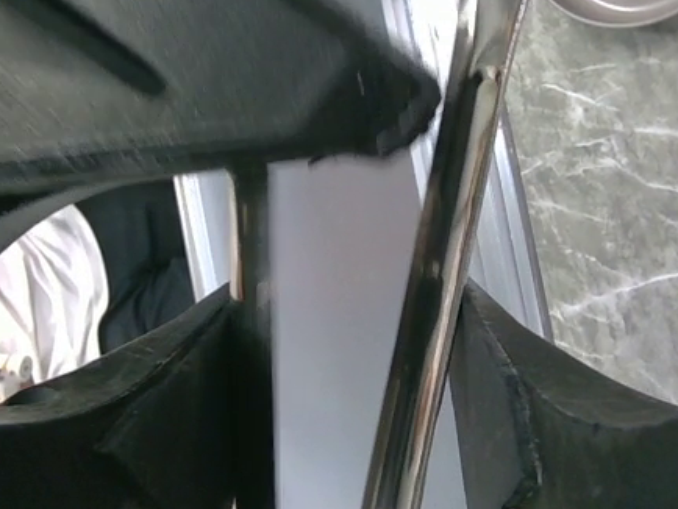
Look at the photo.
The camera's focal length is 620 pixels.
<question>Which is further off, pixel 610,441 or pixel 536,369? Answer in a sentence.</question>
<answer>Pixel 536,369 lies farther out.</answer>
<question>I'd like the distance from the camera to pixel 91,274. Use metres. Answer in a sentence.</question>
<answer>The depth is 1.089 meters.</answer>
<question>Depth to pixel 160,397, please. Use metres. Tell me briefly.</question>
<answer>About 0.080 meters from the camera.</answer>
<question>Which is nearest the camera out of pixel 114,202 and pixel 142,403? Tell me briefly.</question>
<answer>Pixel 142,403, it seems.</answer>
<question>Give the depth of pixel 647,85 relative to the camera. Use metres. Answer in a sentence.</question>
<answer>That's 0.309 meters.</answer>
<question>Calculate the distance from pixel 114,202 to pixel 536,369. Use metres. Tell me briefly.</question>
<answer>~1.080 meters</answer>
